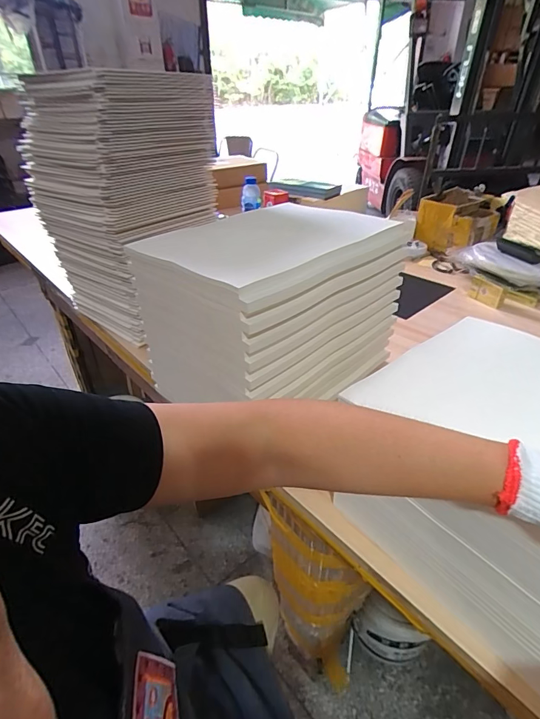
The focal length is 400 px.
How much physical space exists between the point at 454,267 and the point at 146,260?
3.117ft

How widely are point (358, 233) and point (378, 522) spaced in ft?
1.369

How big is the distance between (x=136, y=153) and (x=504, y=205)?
1.084m

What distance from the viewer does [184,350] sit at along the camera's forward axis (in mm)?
603

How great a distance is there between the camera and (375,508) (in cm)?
45.3

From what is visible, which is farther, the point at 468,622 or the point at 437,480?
the point at 468,622

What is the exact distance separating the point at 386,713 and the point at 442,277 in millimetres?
1141

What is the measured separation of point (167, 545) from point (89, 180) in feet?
3.708

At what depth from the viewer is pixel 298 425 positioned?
13.18 inches

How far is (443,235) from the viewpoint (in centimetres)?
124.0

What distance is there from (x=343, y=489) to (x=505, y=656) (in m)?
0.236

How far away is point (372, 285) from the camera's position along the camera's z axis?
645mm

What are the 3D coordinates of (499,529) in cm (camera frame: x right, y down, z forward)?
(18.6, 13.8, 32.3)

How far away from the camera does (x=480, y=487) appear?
286 millimetres

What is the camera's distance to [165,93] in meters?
0.699

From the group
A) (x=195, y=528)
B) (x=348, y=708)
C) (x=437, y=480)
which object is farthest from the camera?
(x=195, y=528)

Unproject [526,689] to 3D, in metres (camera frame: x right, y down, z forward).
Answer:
(0.234, 0.301, 0.363)

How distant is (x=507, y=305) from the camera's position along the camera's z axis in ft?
3.235

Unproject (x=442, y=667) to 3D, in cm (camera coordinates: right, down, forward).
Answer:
(44.7, 79.8, 103.3)

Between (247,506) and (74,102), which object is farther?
(247,506)

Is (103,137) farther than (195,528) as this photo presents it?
No

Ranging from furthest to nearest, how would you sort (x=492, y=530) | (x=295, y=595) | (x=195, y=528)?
(x=195, y=528) > (x=295, y=595) > (x=492, y=530)

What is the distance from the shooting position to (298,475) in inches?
13.54
